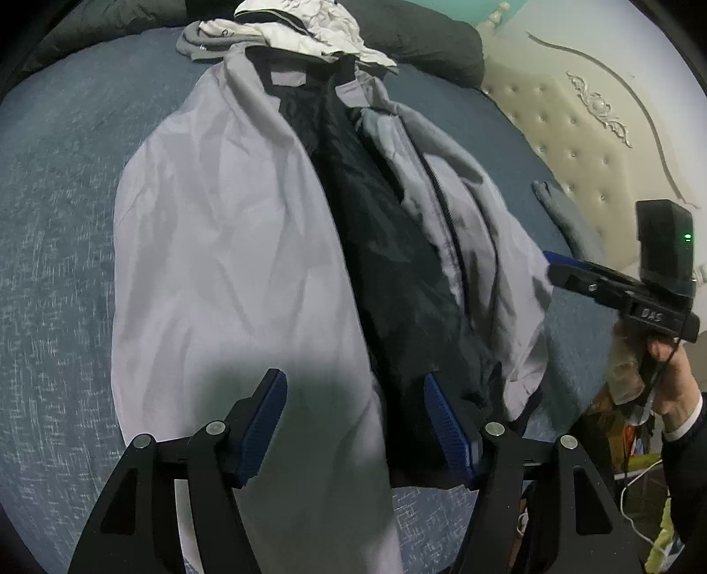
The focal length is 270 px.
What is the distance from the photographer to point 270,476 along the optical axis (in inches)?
4.75

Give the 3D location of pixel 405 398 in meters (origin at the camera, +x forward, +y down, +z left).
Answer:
(0.141, 0.054, -0.028)

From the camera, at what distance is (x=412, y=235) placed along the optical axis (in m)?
0.176

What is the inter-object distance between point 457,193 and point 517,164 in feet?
2.204

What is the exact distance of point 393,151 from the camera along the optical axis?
19.6cm

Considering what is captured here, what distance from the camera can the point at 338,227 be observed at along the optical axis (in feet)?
0.629

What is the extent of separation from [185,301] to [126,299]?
4.7 centimetres

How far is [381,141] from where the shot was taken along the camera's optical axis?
203 millimetres

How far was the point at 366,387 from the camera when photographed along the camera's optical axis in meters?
0.154

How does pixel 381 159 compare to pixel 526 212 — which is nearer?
pixel 381 159

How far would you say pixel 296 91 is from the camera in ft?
1.066

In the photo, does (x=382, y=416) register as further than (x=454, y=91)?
No

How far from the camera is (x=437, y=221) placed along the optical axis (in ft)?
0.601

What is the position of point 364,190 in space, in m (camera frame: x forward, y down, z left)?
(0.189, -0.080, -0.008)

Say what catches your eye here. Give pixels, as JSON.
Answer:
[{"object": "blue bedspread", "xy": [58, 247]}]

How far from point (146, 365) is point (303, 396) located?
10.2 cm

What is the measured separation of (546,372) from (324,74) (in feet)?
1.929

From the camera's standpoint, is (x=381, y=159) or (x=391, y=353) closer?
(x=391, y=353)
